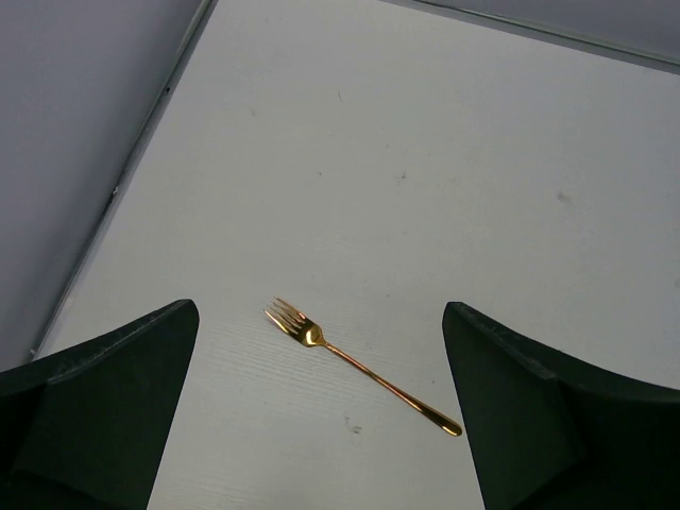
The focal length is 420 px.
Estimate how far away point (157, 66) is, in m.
0.517
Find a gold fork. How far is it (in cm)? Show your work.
Location: (351, 361)
Edge pixels: (269, 305), (453, 436)
Size in pixels = sqrt((453 - 269)**2 + (436 - 305)**2) = 226 px
Real size ~ 20.7 cm
Depth = focal length * real size / size in pixels = 420 * 20.7 / 226 = 38.5 cm
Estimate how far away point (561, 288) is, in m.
0.431
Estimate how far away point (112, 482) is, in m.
0.094
